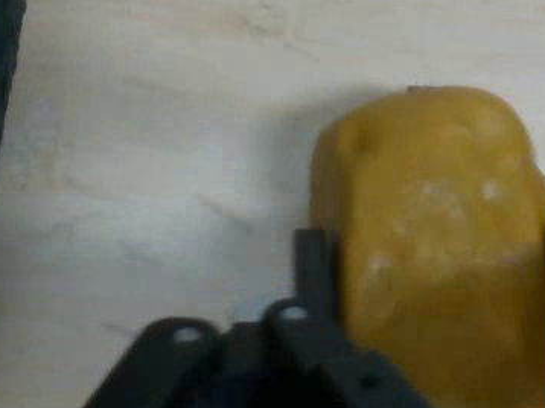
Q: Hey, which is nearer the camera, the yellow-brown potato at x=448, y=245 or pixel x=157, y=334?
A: Pixel x=157, y=334.
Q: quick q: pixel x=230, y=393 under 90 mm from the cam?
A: No.
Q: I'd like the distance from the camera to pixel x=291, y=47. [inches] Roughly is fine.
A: Roughly 10 in.
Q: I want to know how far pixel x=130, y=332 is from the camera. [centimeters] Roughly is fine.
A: Roughly 23 cm.
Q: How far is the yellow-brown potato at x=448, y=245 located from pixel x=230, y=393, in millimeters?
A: Roughly 59 mm.
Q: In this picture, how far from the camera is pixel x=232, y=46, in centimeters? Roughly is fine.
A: Roughly 24 cm.
